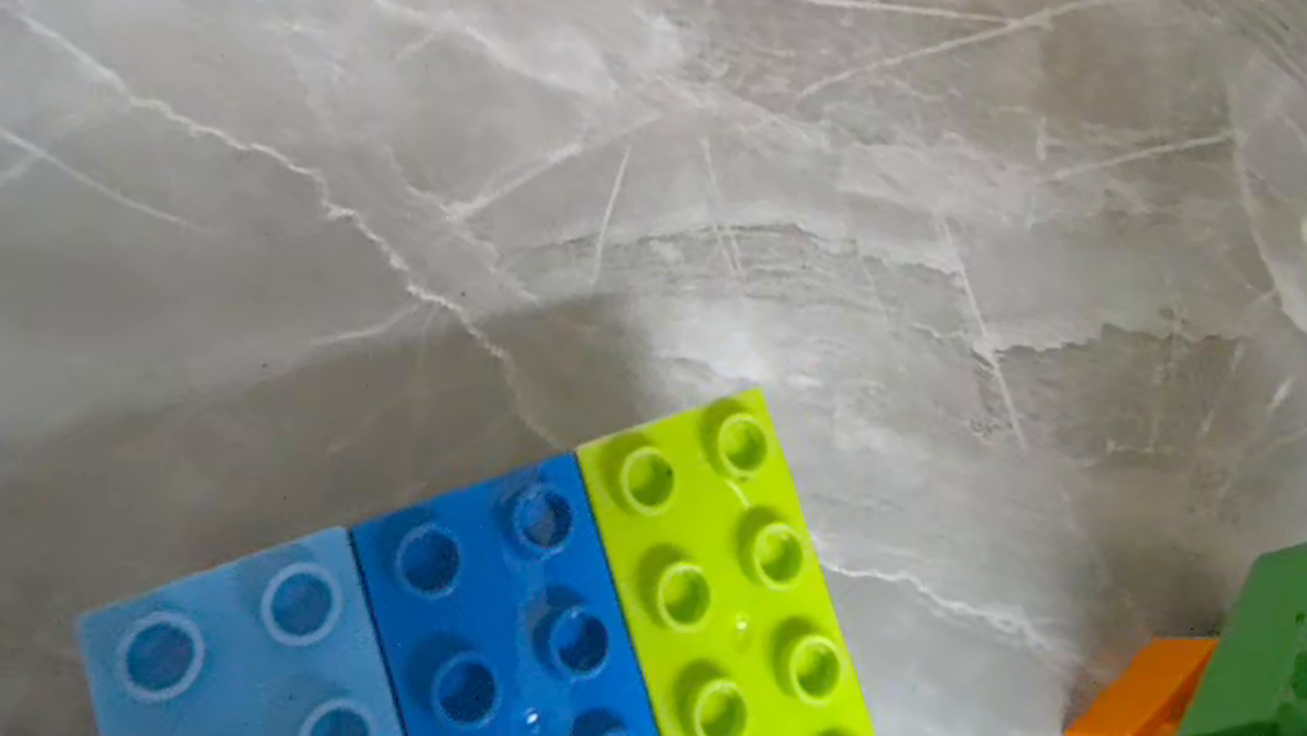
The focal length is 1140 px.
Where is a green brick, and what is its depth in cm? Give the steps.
Position in the image: (716, 566)
Opposite edges: (646, 683), (834, 623)
Span in the image = √((834 − 646)² + (683 − 623)²) = 197 px
Physical span ≈ 3.0 cm
Depth = focal length × physical span ÷ span in the image = 1140 × 3.0 ÷ 197 = 17.4 cm
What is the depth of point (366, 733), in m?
0.14
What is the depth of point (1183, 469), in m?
0.26
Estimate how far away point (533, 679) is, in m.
0.15
